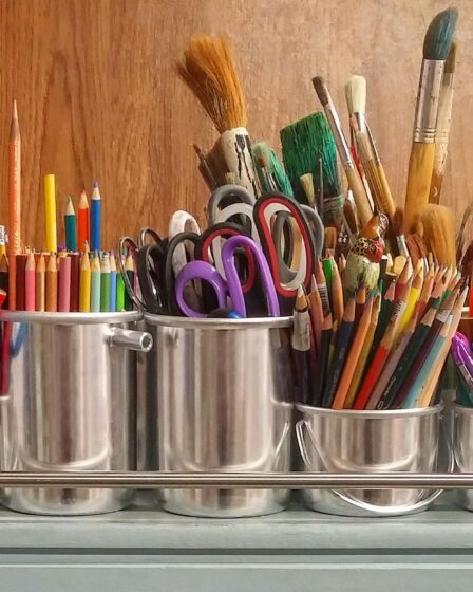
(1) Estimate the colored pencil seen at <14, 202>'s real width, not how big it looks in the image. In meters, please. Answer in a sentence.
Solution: A gripper closing on the colored pencil seen at <14, 202> needs an opening of about 0.008 m.
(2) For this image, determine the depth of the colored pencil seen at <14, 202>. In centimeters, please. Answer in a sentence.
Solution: Along the camera's viewing axis, the colored pencil seen at <14, 202> is 85.6 cm out.
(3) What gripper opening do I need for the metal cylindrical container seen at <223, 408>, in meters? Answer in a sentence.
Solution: The real width of the metal cylindrical container seen at <223, 408> is roughly 0.093 m.
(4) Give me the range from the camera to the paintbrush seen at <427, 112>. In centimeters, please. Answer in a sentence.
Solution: The paintbrush seen at <427, 112> has a depth from the camera of 92.1 cm.
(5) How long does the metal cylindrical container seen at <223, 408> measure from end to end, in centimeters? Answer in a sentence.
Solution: The estimate for the length of the metal cylindrical container seen at <223, 408> is 14.0 cm.
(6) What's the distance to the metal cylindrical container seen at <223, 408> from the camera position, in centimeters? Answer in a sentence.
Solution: Relative to the camera, the metal cylindrical container seen at <223, 408> sits at a depth of 84.5 cm.
